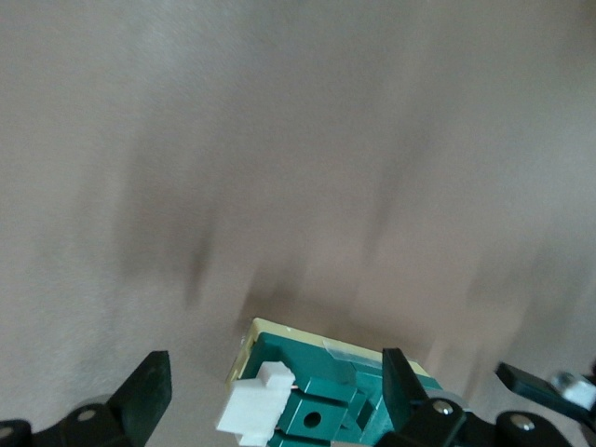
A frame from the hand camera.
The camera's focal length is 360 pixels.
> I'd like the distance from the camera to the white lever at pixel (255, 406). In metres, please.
Maybe 0.151 metres.
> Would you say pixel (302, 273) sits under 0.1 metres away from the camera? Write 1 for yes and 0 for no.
0
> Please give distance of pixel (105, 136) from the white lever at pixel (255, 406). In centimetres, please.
13.4 centimetres or so.
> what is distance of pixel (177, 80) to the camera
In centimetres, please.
It's roughly 16.2 centimetres from the lens.
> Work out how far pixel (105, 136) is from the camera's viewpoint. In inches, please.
It's 6.2 inches away.
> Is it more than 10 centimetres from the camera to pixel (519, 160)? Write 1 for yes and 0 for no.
1
